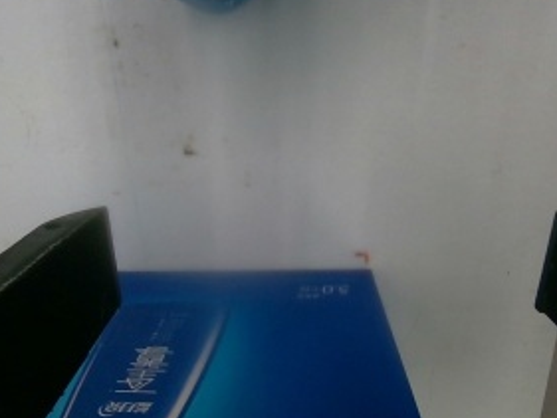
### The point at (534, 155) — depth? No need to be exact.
approx. 27cm

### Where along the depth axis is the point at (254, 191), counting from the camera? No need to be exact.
approx. 28cm

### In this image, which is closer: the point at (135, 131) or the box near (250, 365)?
the box near (250, 365)

